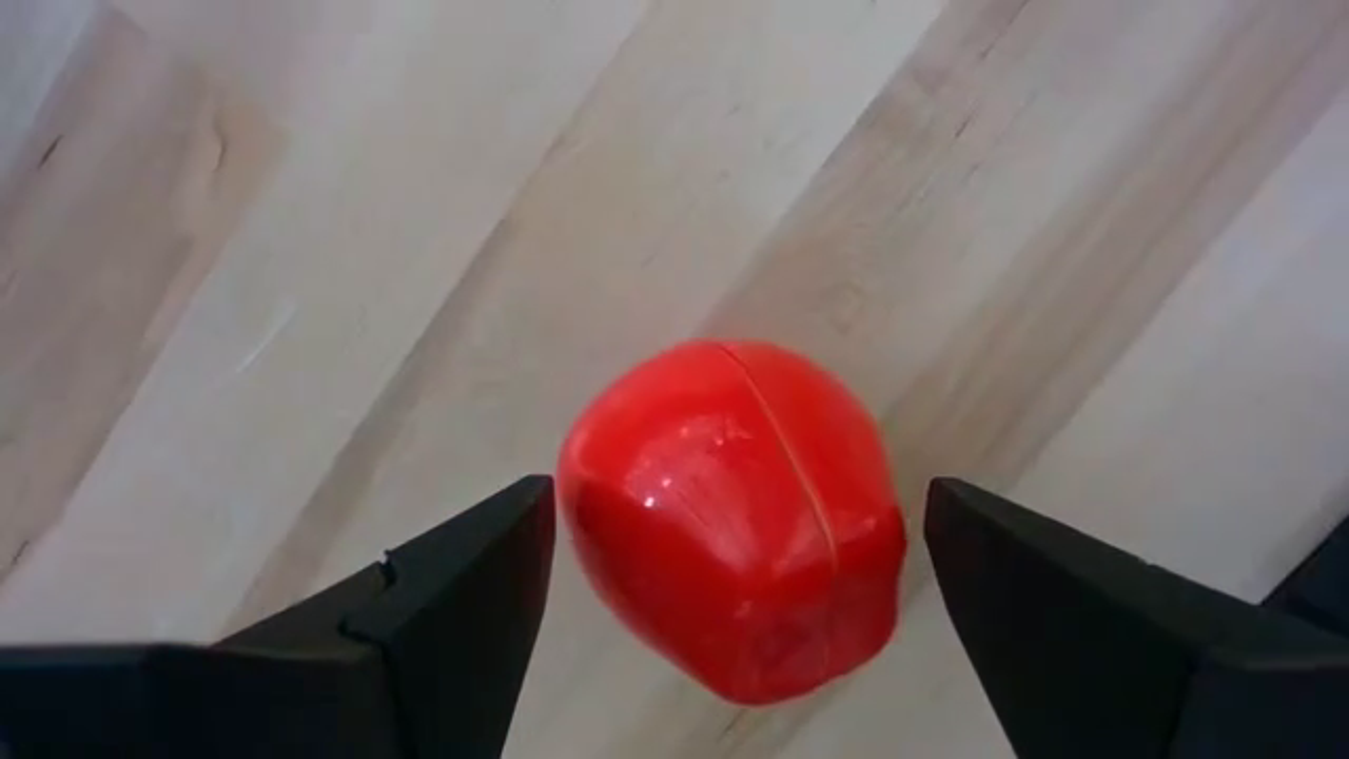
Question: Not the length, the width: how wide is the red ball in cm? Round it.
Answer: 5 cm

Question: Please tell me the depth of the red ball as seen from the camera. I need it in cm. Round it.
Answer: 10 cm

